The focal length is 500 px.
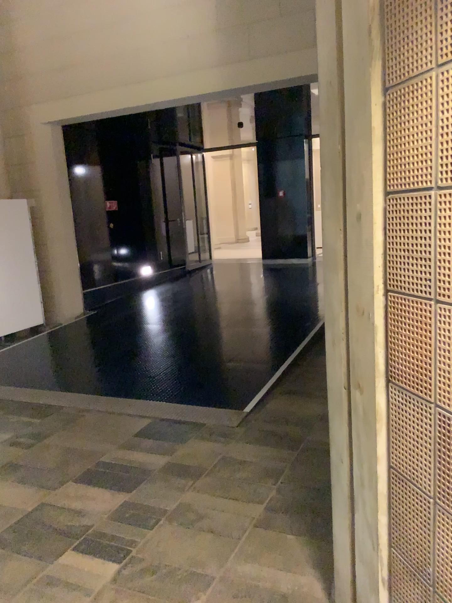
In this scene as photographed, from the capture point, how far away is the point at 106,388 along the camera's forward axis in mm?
4961

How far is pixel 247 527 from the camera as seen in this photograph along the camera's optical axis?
2.49m

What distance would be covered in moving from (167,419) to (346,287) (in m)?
2.69

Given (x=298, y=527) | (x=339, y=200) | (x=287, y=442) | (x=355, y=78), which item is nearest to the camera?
(x=355, y=78)

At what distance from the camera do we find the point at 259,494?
277cm

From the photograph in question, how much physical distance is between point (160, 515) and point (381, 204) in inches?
80.7

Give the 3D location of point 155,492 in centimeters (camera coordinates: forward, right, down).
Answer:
(286, -41, 109)

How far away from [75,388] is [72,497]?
213 centimetres

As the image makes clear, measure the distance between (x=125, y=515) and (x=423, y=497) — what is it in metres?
1.84

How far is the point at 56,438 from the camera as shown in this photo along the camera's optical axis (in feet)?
12.1

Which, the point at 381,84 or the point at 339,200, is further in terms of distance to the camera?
the point at 339,200

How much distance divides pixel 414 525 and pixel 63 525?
6.37ft

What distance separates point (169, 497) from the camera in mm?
2797

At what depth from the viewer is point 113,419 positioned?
3.97m

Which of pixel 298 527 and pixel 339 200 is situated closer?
pixel 339 200

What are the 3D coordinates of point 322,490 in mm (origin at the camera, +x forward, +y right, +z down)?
(2773, 528, 1050)

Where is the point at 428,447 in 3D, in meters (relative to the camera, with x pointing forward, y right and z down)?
(1.23, 0.49, 0.36)

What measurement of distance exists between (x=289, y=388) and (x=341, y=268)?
9.83ft

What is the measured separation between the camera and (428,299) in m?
1.17

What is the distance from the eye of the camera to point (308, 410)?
393cm

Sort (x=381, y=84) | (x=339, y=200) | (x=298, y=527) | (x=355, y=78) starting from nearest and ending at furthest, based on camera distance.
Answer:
(x=381, y=84), (x=355, y=78), (x=339, y=200), (x=298, y=527)

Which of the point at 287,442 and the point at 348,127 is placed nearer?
the point at 348,127

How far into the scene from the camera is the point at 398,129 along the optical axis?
1.21 meters
